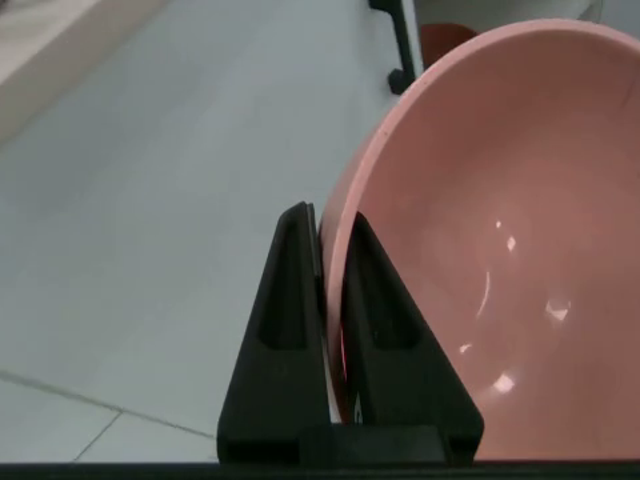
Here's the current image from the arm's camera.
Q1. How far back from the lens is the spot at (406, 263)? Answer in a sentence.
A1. Along the camera's viewing axis, the spot at (406, 263) is 6.6 inches out.

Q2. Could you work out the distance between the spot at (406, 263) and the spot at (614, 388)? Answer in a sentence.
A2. The actual distance between the spot at (406, 263) and the spot at (614, 388) is close to 3.4 inches.

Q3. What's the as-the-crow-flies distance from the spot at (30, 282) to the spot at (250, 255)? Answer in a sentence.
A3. The estimated distance from the spot at (250, 255) to the spot at (30, 282) is 6.3 inches.

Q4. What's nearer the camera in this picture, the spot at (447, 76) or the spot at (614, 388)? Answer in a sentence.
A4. In the depth comparison of the spot at (447, 76) and the spot at (614, 388), the closer one is the spot at (447, 76).

